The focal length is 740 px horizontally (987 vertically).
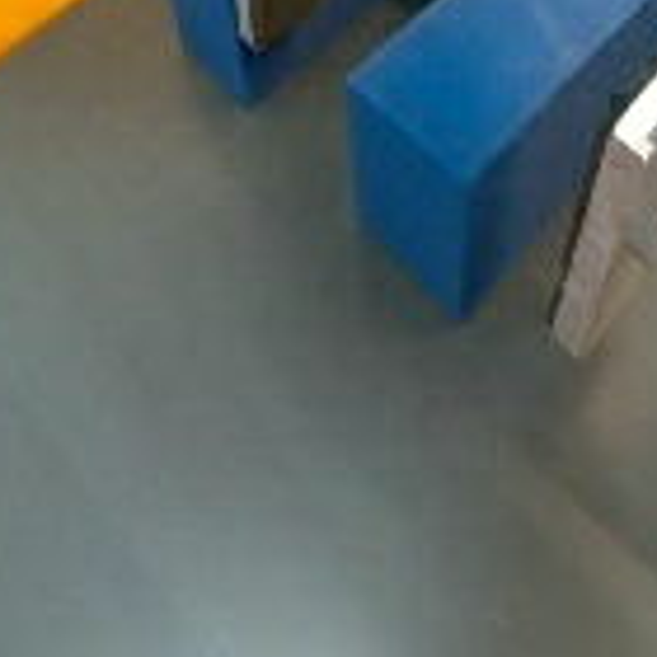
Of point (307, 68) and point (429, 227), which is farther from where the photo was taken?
point (307, 68)

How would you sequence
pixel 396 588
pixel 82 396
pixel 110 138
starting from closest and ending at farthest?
pixel 396 588
pixel 82 396
pixel 110 138

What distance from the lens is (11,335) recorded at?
0.156 m

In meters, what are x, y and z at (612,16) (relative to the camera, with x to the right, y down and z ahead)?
(0.060, -0.050, 0.150)

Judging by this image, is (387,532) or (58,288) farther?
(58,288)

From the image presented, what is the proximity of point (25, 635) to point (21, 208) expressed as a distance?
0.078 metres

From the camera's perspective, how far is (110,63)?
19.4 cm

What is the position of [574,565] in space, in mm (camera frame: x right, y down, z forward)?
(41, 30, 121)

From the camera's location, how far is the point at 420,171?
0.131 metres

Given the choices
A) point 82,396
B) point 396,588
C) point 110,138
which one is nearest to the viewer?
point 396,588

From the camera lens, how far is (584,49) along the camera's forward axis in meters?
0.140

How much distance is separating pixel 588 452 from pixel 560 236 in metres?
0.038

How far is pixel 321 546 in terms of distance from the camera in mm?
128

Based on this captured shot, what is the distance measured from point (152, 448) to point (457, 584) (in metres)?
0.059

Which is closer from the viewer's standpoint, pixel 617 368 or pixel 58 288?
pixel 617 368

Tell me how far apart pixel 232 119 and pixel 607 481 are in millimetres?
106

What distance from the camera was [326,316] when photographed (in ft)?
0.490

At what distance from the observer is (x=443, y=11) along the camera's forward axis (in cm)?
15.6

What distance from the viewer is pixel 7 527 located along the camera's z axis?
13.6 centimetres

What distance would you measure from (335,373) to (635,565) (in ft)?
0.195

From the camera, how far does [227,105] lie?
0.181m

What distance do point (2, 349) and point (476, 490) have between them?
0.098 meters

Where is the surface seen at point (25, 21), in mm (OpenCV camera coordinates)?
(-82, -63, 200)
